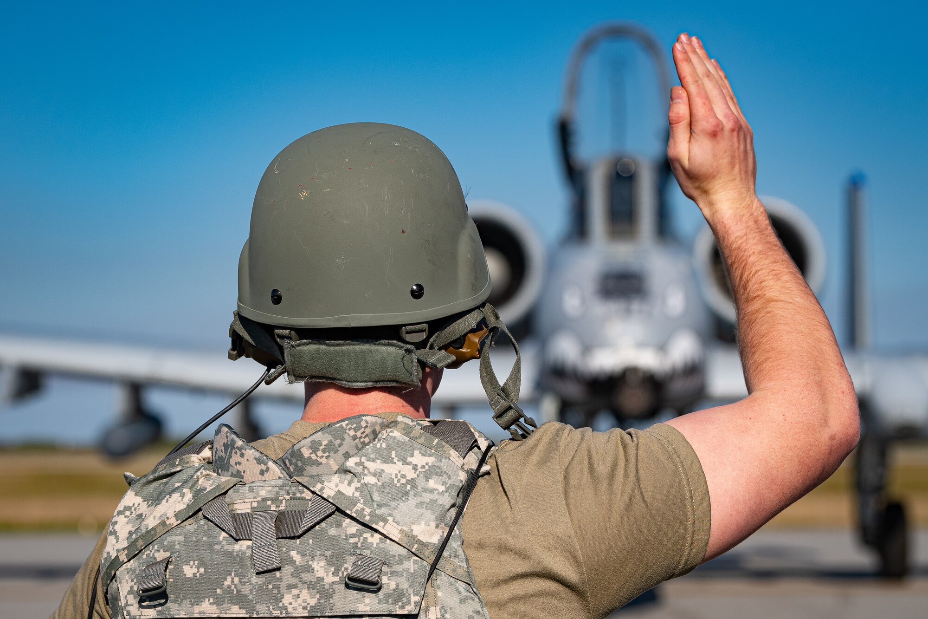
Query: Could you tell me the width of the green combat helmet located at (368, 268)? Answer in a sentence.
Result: The green combat helmet located at (368, 268) measures 0.28 meters across.
